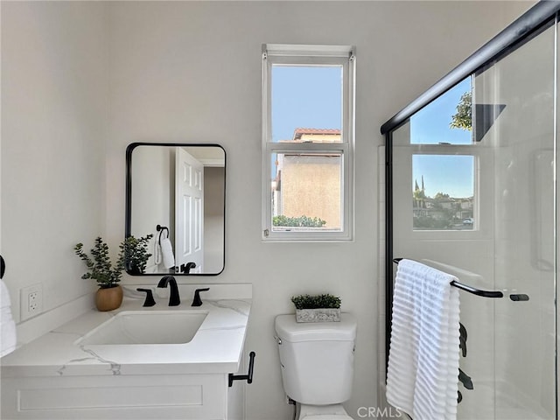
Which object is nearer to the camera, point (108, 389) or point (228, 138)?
point (108, 389)

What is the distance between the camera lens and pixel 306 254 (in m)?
1.80

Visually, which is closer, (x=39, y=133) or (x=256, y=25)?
(x=39, y=133)

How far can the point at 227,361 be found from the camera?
102 cm

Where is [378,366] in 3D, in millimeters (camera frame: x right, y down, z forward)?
(510, 809, 1804)

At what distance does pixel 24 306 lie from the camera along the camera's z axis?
118 centimetres

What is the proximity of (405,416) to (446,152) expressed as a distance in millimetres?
1232

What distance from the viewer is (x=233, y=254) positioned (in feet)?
5.82

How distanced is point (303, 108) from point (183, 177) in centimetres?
73

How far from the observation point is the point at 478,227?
4.11ft

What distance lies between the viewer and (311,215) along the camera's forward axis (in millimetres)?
1852

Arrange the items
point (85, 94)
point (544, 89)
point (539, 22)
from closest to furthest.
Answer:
point (539, 22), point (544, 89), point (85, 94)

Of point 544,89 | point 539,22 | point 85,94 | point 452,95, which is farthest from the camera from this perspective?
point 85,94

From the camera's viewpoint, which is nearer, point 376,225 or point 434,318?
point 434,318

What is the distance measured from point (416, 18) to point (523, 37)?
109 cm

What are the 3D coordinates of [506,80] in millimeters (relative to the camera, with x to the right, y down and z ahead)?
(693, -396, 1067)

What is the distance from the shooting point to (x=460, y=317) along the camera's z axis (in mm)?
1204

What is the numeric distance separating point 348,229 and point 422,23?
115 cm

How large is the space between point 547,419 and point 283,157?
4.93 ft

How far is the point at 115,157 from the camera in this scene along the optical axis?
176 centimetres

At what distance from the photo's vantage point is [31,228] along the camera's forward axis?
1.22 metres

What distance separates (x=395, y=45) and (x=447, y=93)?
71cm

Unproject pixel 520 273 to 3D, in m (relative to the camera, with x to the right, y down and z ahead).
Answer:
(0.79, 0.21, 1.14)
